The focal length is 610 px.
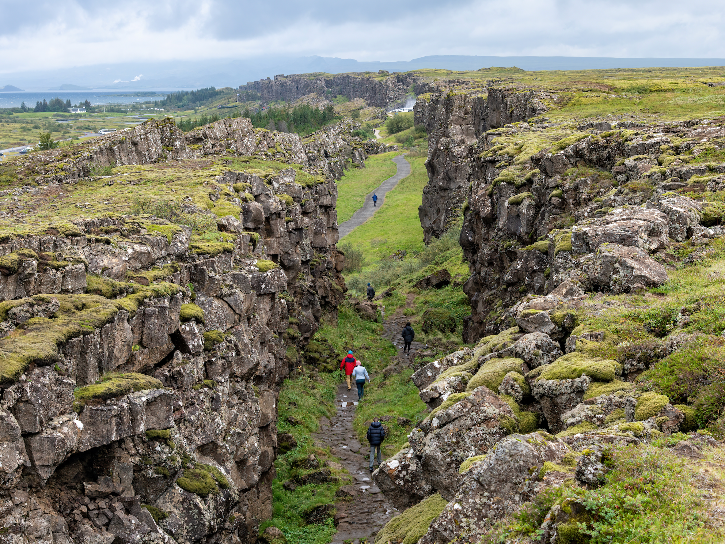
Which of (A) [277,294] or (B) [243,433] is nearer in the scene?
(B) [243,433]

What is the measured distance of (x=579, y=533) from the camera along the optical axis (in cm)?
963

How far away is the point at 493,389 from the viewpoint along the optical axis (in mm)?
17019

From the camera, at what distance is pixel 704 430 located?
12.1 m

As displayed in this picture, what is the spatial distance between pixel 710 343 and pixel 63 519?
1580 centimetres

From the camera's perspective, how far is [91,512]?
593 inches

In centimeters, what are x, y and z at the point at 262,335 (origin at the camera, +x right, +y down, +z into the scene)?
(-497, 316, 3038)

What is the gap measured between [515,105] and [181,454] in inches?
2692

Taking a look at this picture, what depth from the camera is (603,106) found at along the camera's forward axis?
221ft

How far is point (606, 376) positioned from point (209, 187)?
98.1 ft

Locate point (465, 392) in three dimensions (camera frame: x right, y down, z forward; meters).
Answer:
(2.79, 3.30, 16.79)

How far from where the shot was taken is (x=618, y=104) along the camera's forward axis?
67.5 metres

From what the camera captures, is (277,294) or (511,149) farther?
(511,149)

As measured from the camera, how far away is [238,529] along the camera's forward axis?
905 inches

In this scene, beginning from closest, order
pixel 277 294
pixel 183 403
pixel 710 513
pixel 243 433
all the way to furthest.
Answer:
pixel 710 513 < pixel 183 403 < pixel 243 433 < pixel 277 294

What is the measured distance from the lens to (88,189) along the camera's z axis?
127 feet

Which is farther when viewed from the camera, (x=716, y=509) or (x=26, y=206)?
(x=26, y=206)

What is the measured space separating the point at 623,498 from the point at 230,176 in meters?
37.6

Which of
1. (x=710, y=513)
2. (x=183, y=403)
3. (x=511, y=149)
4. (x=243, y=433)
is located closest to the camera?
(x=710, y=513)

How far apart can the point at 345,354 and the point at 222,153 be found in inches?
972

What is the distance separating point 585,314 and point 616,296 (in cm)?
175

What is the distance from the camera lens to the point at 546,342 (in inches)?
709

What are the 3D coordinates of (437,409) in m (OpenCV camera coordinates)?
(2.02, 3.71, 16.57)
